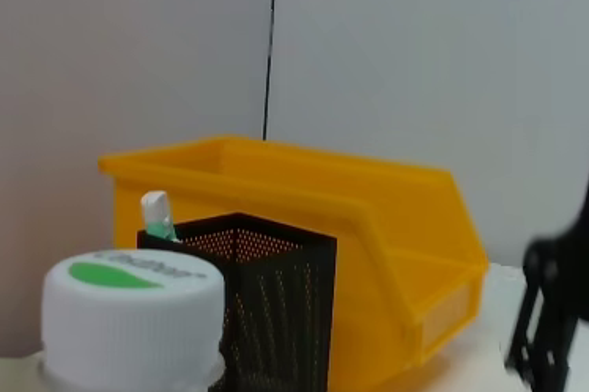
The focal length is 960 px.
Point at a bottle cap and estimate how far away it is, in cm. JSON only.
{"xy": [133, 317], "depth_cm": 16.3}
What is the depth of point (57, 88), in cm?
65.3
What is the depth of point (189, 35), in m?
0.798
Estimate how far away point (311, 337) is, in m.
0.478
